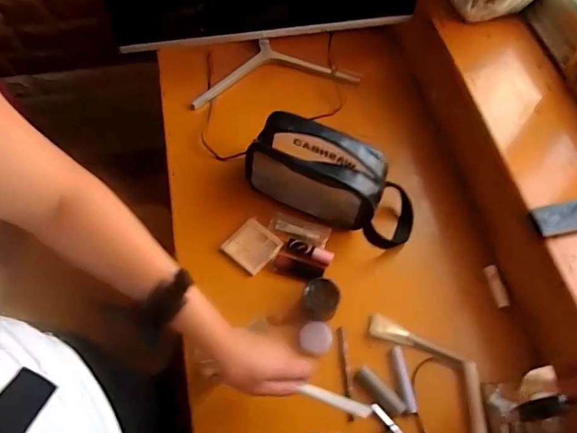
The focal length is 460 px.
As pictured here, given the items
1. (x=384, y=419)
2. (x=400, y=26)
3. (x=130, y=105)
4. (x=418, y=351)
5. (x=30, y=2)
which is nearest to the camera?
(x=384, y=419)

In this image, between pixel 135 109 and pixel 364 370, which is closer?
pixel 364 370

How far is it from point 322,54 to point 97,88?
678mm

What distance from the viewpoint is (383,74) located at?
34.27 inches

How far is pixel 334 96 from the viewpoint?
2.908 ft

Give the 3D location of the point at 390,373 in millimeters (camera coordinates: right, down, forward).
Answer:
(140, 215, 631)

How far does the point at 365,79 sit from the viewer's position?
88.4cm

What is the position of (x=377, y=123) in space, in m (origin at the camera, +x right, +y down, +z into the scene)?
(0.167, -0.173, 0.863)

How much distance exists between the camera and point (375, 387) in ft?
2.03

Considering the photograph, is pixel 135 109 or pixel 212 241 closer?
pixel 212 241

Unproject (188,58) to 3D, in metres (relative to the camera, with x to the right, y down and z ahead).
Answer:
(-0.196, -0.310, 0.906)

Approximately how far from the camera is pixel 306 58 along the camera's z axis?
0.92 m

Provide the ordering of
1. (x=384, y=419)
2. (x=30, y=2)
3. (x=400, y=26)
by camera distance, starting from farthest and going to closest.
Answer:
1. (x=30, y=2)
2. (x=400, y=26)
3. (x=384, y=419)

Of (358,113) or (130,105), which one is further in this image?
(130,105)

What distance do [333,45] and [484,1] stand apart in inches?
10.91

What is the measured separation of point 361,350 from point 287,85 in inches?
20.48

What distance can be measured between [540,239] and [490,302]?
13.6 cm

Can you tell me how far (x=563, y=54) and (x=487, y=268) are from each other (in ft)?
1.27

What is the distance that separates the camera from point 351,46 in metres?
0.90

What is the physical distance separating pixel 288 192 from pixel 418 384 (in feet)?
1.11

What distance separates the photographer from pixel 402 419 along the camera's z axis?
61.3 centimetres

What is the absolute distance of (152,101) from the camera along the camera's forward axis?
4.212 feet

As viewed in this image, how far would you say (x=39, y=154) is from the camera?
0.37 metres
